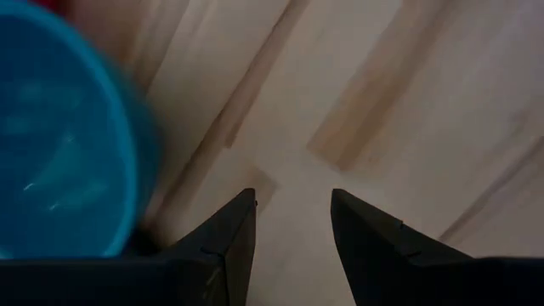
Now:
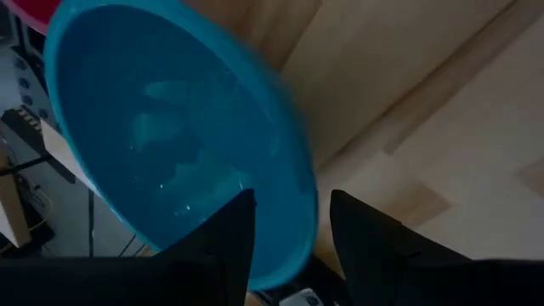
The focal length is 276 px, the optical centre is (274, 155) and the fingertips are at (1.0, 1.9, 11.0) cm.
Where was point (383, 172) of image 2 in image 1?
[228, 165]
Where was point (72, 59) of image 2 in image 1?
out of view
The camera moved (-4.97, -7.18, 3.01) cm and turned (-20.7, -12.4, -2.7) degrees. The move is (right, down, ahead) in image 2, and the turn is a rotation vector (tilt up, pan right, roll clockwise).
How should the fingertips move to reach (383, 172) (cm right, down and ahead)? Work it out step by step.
In image 1: (228, 165)
Lens distortion: small
Corrected for the turn = (228, 165) rotated by (20.7, 12.4, 2.7) degrees = (290, 61)
Parallax in y = 61 - 172 = -111 px
Pixels from centre = 61 - 155 = -94 px
Depth = (focal length * move down - pixels from centre * move ahead) / parallax = (276 * (-7.18) - (-94) * 3.01) / (-111) = (-1981.68 - (-282.94)) / (-111) = -1698.74 / (-111) = 15.3 cm
Right of the camera = (x - centre x) * depth / focal length = (383 - 274) * 15.3 / 276 = 6.0 cm
Down from the camera = (y - centre y) * depth / focal length = (172 - 155) * 15.3 / 276 = 0.9 cm
Offset = (right, down, depth) - fingertips = (6.0, 0.9, 15.3) - (1.0, 1.9, 11.0) = (5.0, -1.0, 4.3) cm
Between the fingers? no
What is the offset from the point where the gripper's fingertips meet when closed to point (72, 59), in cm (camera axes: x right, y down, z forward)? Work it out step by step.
In image 1: out of view, so can't triangulate
Depth ≈ 13.7 cm
Right of the camera ≈ -10.1 cm
Down from the camera ≈ -4.9 cm
Offset = (right, down, depth) - fingertips = (-10.1, -4.9, 13.7) - (1.0, 1.9, 11.0) = (-11.1, -6.8, 2.7) cm
Between the fingers? no
